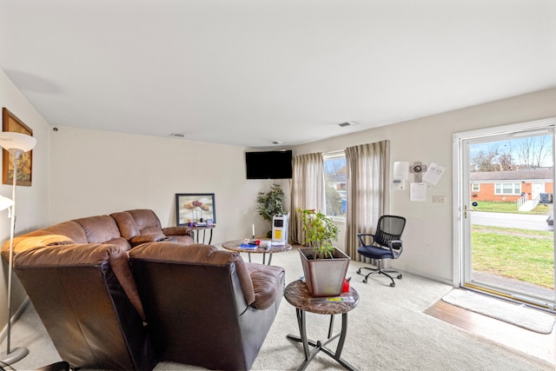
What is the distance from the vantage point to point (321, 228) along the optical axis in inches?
72.5

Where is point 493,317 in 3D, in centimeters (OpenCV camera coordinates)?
(219, 135, 255)

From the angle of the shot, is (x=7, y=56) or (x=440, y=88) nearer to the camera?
(x=7, y=56)

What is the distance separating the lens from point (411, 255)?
12.6 ft

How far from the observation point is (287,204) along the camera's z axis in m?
6.28

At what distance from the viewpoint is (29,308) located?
8.88ft

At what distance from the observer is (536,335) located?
2227 millimetres

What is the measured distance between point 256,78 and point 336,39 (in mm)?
869

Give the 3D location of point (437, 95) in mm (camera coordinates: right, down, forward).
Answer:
(1781, -1009, 2789)

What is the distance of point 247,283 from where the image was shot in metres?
1.61

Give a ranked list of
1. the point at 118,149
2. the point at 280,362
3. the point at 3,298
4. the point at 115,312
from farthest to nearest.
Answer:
the point at 118,149
the point at 3,298
the point at 280,362
the point at 115,312

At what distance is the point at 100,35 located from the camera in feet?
5.51

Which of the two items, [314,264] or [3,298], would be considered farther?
[3,298]

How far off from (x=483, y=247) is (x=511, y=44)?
263 cm

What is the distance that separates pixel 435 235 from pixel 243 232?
159 inches

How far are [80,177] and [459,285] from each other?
5992 millimetres

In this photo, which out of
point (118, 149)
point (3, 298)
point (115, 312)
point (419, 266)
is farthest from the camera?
point (118, 149)

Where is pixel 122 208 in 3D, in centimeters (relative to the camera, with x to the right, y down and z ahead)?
(-286, 41, 458)

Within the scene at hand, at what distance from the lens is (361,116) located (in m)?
3.63

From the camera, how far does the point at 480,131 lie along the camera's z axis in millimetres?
3107

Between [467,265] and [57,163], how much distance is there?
633 centimetres

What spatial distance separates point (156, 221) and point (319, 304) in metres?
3.89

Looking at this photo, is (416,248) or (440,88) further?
(416,248)
